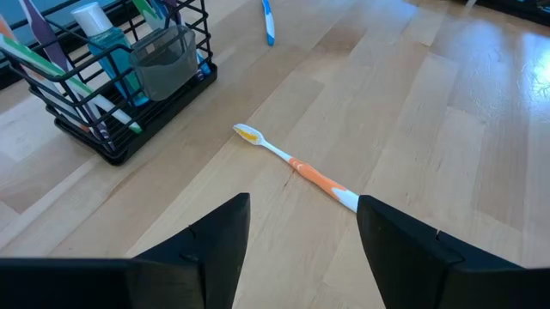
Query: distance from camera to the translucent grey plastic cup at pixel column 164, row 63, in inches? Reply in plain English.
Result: The translucent grey plastic cup at pixel column 164, row 63 is at a depth of 9.0 inches.
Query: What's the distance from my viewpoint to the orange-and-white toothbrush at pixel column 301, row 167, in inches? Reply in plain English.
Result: The orange-and-white toothbrush at pixel column 301, row 167 is at a depth of 10.6 inches.
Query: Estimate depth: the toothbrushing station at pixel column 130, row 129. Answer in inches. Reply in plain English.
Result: Measured from the camera, the toothbrushing station at pixel column 130, row 129 is 10.3 inches away.
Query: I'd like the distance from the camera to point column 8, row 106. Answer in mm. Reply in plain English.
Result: Seen from the camera, point column 8, row 106 lies at a depth of 288 millimetres.
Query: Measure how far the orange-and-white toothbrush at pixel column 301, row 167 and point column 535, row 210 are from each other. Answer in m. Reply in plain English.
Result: The direct distance between the orange-and-white toothbrush at pixel column 301, row 167 and point column 535, row 210 works out to 0.233 metres.
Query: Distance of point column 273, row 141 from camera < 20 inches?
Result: yes
